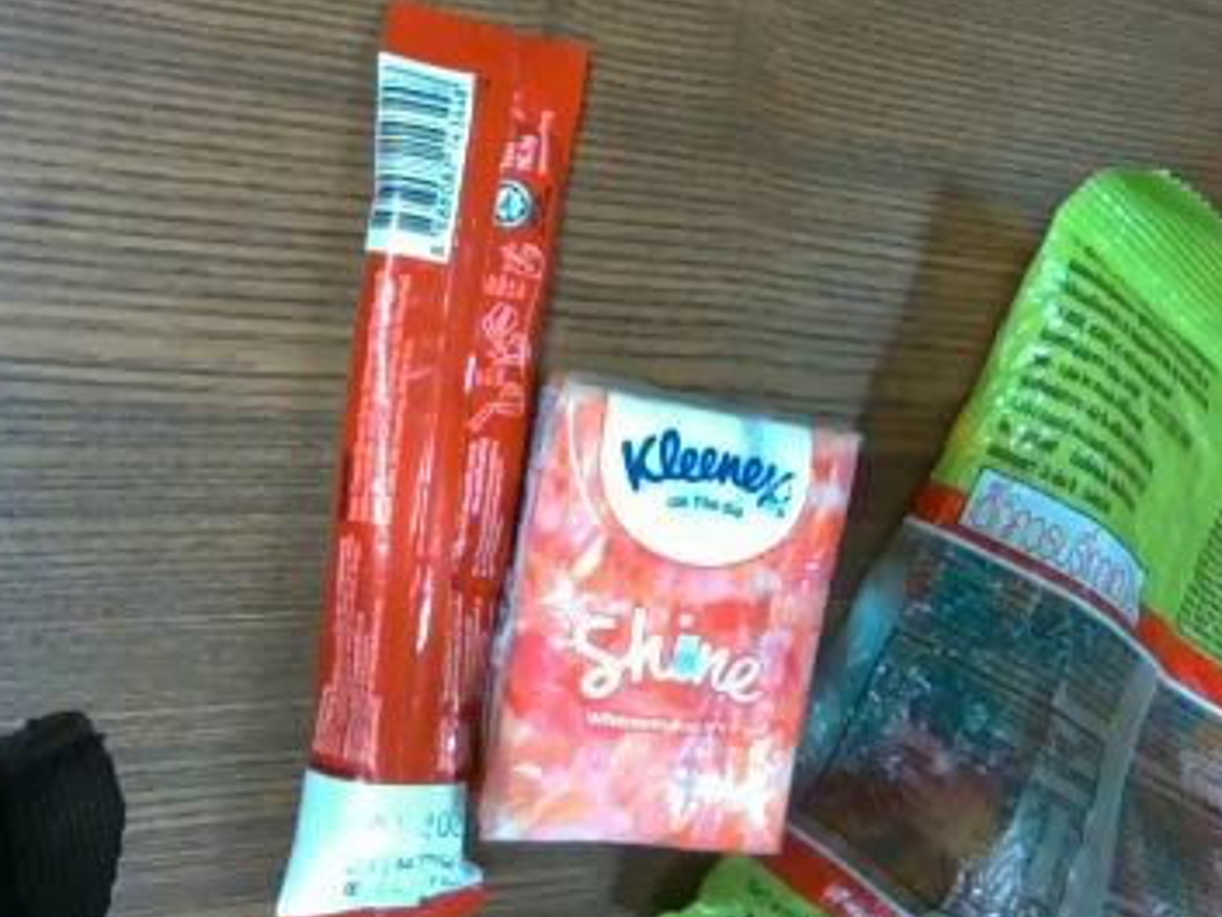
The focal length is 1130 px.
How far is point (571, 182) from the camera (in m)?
0.20
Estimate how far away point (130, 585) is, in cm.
17.8
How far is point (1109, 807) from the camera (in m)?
0.23
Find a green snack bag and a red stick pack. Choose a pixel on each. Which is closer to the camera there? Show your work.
Green snack bag: at (1133, 581), depth ≈ 22.2 cm
Red stick pack: at (484, 88), depth ≈ 18.8 cm
Compare the depths: 18.8 < 22.2
Closer: red stick pack
